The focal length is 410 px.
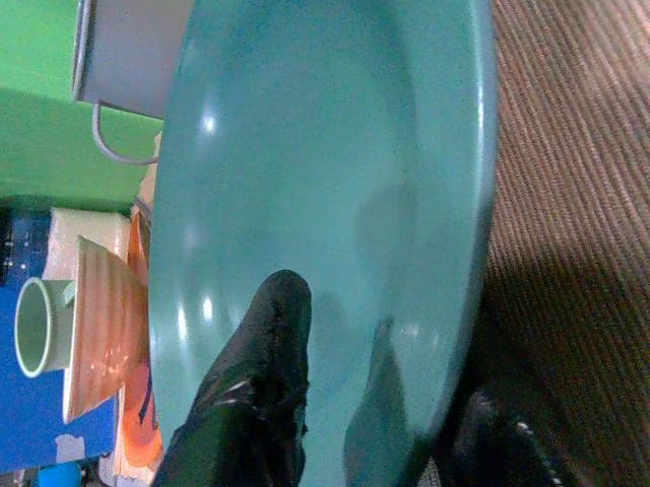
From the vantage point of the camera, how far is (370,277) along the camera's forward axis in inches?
4.63

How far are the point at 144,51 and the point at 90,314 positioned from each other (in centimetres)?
19.8

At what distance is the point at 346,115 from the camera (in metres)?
0.13

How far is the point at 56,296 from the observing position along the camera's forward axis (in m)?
0.33

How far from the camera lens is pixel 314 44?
139mm

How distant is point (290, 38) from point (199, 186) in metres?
0.10

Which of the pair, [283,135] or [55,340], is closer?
[283,135]

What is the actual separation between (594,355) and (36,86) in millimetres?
414

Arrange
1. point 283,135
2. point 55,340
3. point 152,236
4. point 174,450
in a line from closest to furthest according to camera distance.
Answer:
point 174,450, point 283,135, point 152,236, point 55,340

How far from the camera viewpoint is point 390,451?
0.218 ft

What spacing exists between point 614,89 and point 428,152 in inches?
1.86

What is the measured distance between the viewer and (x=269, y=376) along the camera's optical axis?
0.212ft

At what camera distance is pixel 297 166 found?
159 mm

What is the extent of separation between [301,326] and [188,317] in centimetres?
16.3

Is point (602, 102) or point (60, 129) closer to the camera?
point (602, 102)

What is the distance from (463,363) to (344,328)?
0.07 meters

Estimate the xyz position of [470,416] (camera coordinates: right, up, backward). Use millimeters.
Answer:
(22, -27, -61)

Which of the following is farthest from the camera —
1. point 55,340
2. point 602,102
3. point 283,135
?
point 55,340

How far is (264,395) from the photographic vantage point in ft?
0.21

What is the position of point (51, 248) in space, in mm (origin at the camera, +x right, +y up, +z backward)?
(-321, -11, -481)

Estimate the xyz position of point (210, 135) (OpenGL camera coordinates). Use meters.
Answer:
(-0.057, 0.052, -0.206)

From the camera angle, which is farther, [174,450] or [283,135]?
[283,135]

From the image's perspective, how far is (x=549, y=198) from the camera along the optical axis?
9.4 centimetres
